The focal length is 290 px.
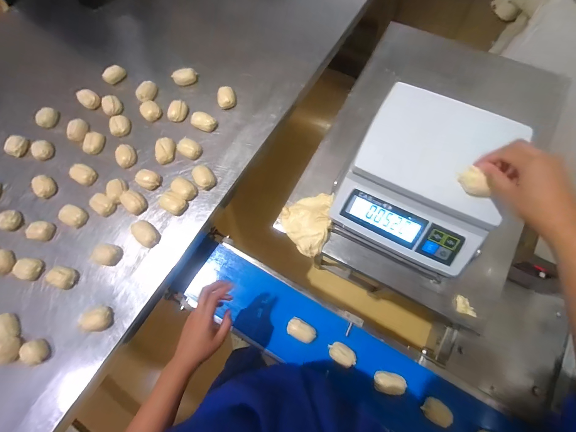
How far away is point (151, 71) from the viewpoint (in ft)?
2.714

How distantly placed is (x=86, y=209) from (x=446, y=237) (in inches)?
31.01

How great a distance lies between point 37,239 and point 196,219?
38.7 cm

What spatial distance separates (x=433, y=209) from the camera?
46.3 centimetres

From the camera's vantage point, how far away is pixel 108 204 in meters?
0.684

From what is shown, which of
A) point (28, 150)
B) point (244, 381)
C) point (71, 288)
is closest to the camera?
point (244, 381)

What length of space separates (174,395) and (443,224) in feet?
1.684

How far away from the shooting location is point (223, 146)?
723 millimetres

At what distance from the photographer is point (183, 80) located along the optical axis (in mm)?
784

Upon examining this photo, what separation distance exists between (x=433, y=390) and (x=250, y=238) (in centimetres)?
106.0

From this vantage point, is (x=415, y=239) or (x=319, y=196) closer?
(x=415, y=239)

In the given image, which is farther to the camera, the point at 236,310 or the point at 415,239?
the point at 236,310

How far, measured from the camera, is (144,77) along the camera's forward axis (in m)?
0.817

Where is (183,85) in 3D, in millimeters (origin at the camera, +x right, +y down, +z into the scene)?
(-288, -360, 783)

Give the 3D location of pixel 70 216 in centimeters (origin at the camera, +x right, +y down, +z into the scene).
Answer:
(-51.8, 0.0, 67.8)

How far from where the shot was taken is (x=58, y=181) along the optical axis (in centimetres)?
72.9

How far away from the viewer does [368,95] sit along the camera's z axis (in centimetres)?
64.3

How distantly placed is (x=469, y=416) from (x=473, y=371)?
10.9cm

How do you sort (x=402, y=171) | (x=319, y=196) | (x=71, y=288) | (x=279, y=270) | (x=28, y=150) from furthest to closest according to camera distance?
(x=279, y=270)
(x=28, y=150)
(x=71, y=288)
(x=319, y=196)
(x=402, y=171)

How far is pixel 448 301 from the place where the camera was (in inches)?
19.68

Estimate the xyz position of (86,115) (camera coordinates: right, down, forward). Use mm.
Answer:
(-565, -283, 796)

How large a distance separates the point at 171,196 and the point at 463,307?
64.2 centimetres
